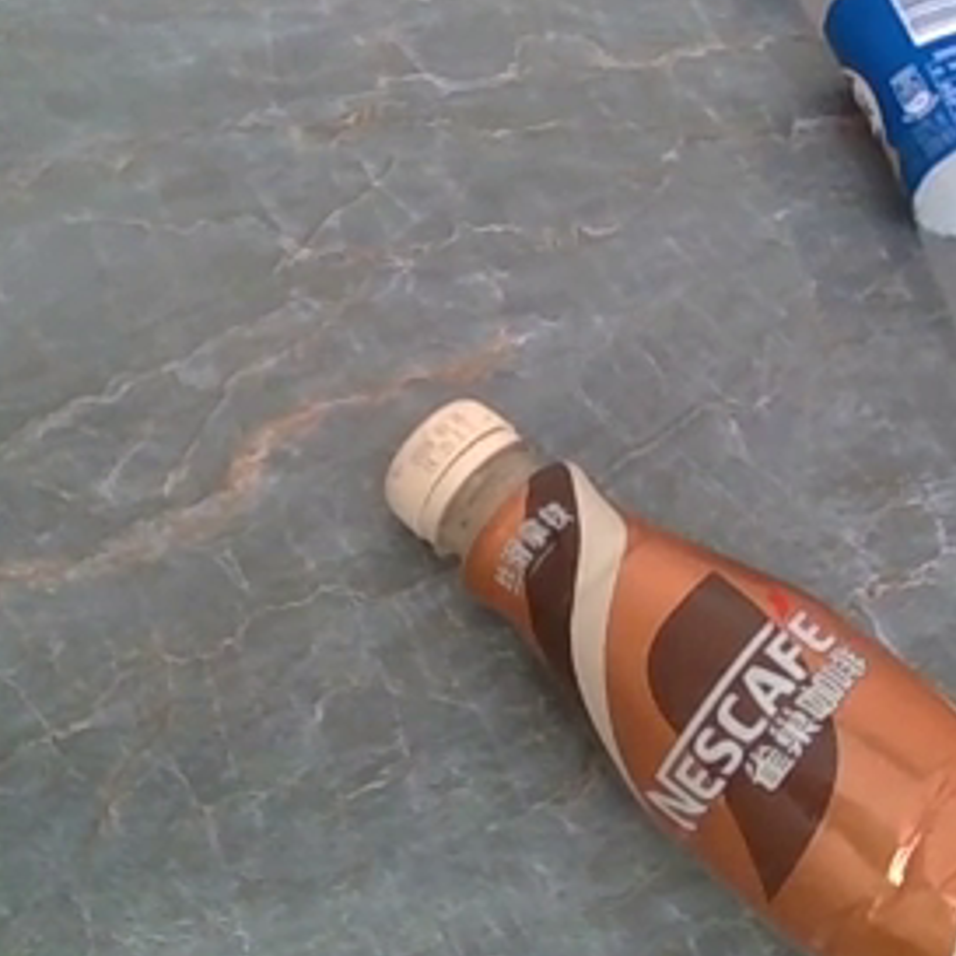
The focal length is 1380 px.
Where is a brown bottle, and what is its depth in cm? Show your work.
Pixel: (751, 754)
Edges: (635, 794), (803, 596)
Size in the image = sqrt((803 - 635)^2 + (794 - 596)^2) = 260 px
True size ≈ 5.2 cm
Depth = focal length * true size / size in the image = 1380 * 5.2 / 260 = 27.6 cm
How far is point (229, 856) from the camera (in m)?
0.273
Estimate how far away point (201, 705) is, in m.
0.288
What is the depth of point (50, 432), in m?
0.313
